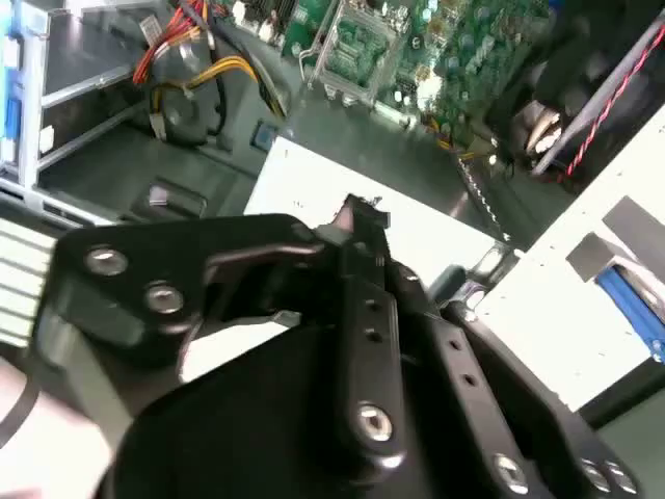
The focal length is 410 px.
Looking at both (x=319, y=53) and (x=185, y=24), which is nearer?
(x=185, y=24)

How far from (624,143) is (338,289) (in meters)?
0.157

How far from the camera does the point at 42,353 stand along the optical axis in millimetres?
76

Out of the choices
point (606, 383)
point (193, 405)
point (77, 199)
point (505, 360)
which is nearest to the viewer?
point (193, 405)

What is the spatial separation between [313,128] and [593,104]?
138 mm

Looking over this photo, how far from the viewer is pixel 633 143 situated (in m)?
0.174

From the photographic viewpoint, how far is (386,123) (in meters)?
0.311

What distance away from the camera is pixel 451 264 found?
23.1 cm

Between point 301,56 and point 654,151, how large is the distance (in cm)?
22.8

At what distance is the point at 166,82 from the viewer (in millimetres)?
309

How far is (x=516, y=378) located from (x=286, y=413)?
61 millimetres

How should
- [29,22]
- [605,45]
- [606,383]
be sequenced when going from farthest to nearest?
[606,383] > [605,45] > [29,22]

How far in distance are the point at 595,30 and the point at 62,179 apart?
296 millimetres

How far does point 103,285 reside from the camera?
0.068m

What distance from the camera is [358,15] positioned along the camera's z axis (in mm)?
286

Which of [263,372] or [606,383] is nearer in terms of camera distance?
[263,372]

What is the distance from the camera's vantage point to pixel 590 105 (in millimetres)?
191

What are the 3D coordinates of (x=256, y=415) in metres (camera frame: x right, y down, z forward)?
(-0.012, 0.027, 0.065)

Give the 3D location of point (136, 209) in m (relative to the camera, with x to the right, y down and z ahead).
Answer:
(-0.106, -0.021, 0.223)

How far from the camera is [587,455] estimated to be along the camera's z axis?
0.269 feet

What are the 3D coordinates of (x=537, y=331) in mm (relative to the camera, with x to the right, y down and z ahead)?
(237, 96, 467)

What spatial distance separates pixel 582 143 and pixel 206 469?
0.682 ft

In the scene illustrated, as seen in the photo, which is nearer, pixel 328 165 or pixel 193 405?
pixel 193 405
